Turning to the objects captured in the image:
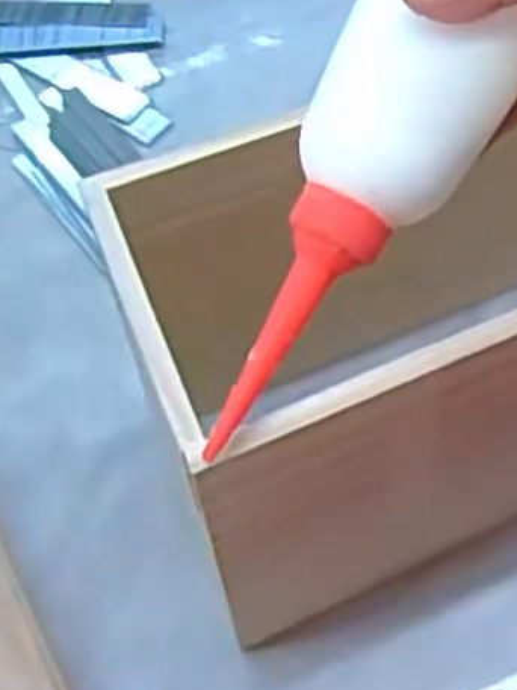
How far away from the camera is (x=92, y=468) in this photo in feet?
1.78

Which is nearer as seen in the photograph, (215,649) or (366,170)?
(366,170)

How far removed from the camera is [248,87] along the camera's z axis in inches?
26.50

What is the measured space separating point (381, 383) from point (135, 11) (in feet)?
1.47

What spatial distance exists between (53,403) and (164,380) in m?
0.23

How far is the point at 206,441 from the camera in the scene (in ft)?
1.07

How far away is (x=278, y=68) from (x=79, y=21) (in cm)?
13.5

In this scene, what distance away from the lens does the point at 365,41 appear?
0.30 meters

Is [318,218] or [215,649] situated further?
[215,649]

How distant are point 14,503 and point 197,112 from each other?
0.26 m

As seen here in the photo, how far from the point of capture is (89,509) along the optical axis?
52.9cm

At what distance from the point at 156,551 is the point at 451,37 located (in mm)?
312

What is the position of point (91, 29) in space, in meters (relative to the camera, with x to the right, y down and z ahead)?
(-0.110, -0.206, 0.685)

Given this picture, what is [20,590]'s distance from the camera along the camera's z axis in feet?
1.58

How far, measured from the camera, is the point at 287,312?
317 millimetres

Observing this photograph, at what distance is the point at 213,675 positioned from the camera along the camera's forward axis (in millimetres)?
500

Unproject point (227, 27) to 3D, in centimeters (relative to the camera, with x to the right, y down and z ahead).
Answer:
(-2.2, -21.2, 69.6)

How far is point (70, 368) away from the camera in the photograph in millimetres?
571

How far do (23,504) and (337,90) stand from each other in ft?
0.97

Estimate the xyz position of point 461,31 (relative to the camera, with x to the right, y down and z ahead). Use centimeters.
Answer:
(5.8, -8.9, 29.1)
